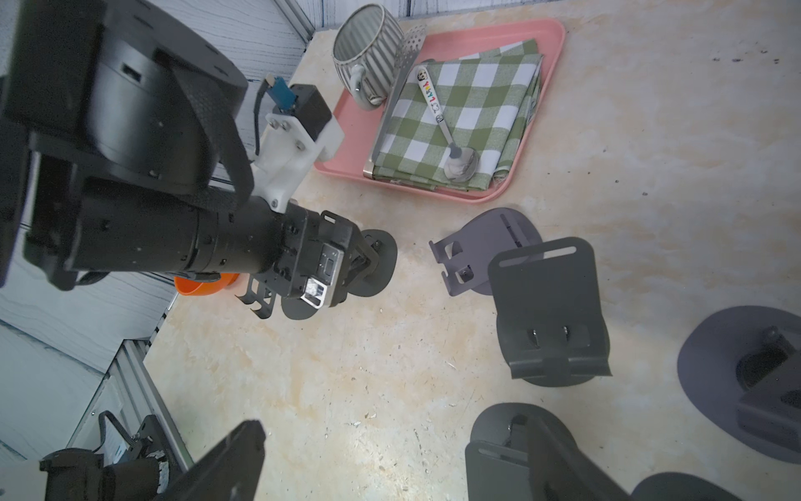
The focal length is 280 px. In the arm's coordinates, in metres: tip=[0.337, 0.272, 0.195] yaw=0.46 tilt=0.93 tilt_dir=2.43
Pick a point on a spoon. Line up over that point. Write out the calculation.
Spoon: pixel (463, 159)
Going straight down, the gripper lands at: (492, 400)
Offset right in the picture ≈ 0.000 m
Offset up in the picture ≈ 0.222 m
Picture right, in the arm's axes = (cos(yaw), sin(yaw)) = (cos(0.46), sin(0.46)) = (0.896, 0.444)
Picture up, in the arm's axes = (-sin(yaw), cos(yaw)) = (-0.444, 0.896)
Move = offset right × picture right + offset up × picture up = 0.000 × (0.896, 0.444) + 0.222 × (-0.444, 0.896) = (-0.099, 0.199) m
Target = tip + move = (0.337, 0.272) + (-0.099, 0.199) = (0.238, 0.471) m
Distance to move = √((-0.099)² + 0.199²) = 0.222 m
Lined up already (within 0.02 m)? 0.222 ≥ 0.02, so no
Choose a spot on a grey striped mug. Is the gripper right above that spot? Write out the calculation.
Grey striped mug: pixel (363, 65)
Going straight down, the gripper lands at: (492, 400)
Offset right in the picture ≈ -0.101 m
Offset up in the picture ≈ 0.358 m
Picture right, in the arm's axes = (cos(yaw), sin(yaw)) = (cos(0.46), sin(0.46)) = (0.896, 0.444)
Picture up, in the arm's axes = (-sin(yaw), cos(yaw)) = (-0.444, 0.896)
Move = offset right × picture right + offset up × picture up = -0.101 × (0.896, 0.444) + 0.358 × (-0.444, 0.896) = (-0.249, 0.276) m
Target = tip + move = (0.337, 0.272) + (-0.249, 0.276) = (0.088, 0.548) m
Distance to move = √((-0.249)² + 0.276²) = 0.372 m
Lined up (within 0.02 m)? 0.372 ≥ 0.02, so no
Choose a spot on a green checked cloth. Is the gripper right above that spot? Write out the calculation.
Green checked cloth: pixel (488, 84)
Going straight down, the gripper lands at: (492, 400)
Offset right in the picture ≈ 0.035 m
Offset up in the picture ≈ 0.312 m
Picture right, in the arm's axes = (cos(yaw), sin(yaw)) = (cos(0.46), sin(0.46)) = (0.896, 0.444)
Picture up, in the arm's axes = (-sin(yaw), cos(yaw)) = (-0.444, 0.896)
Move = offset right × picture right + offset up × picture up = 0.035 × (0.896, 0.444) + 0.312 × (-0.444, 0.896) = (-0.107, 0.295) m
Target = tip + move = (0.337, 0.272) + (-0.107, 0.295) = (0.230, 0.567) m
Distance to move = √((-0.107)² + 0.295²) = 0.314 m
Lined up (within 0.02 m)? 0.314 ≥ 0.02, so no
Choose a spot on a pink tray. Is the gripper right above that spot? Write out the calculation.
Pink tray: pixel (454, 44)
Going straight down, the gripper lands at: (492, 400)
Offset right in the picture ≈ 0.001 m
Offset up in the picture ≈ 0.411 m
Picture right, in the arm's axes = (cos(yaw), sin(yaw)) = (cos(0.46), sin(0.46)) = (0.896, 0.444)
Picture up, in the arm's axes = (-sin(yaw), cos(yaw)) = (-0.444, 0.896)
Move = offset right × picture right + offset up × picture up = 0.001 × (0.896, 0.444) + 0.411 × (-0.444, 0.896) = (-0.182, 0.369) m
Target = tip + move = (0.337, 0.272) + (-0.182, 0.369) = (0.155, 0.641) m
Distance to move = √((-0.182)² + 0.369²) = 0.411 m
Lined up (within 0.02 m)? 0.411 ≥ 0.02, so no
